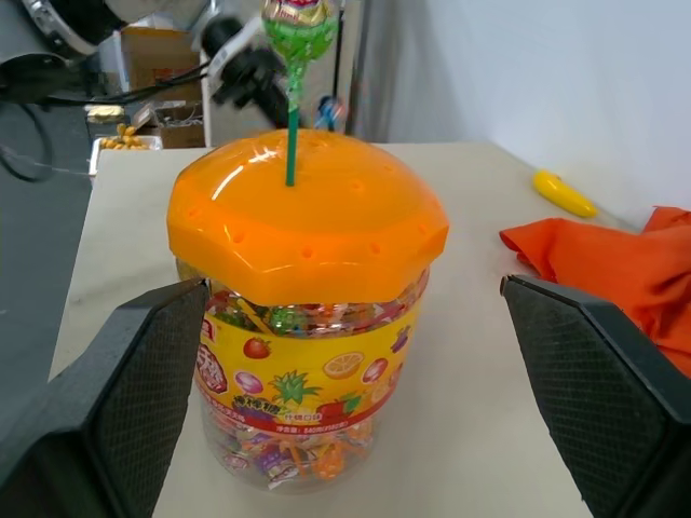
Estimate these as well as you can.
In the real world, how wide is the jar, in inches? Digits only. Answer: 4.9
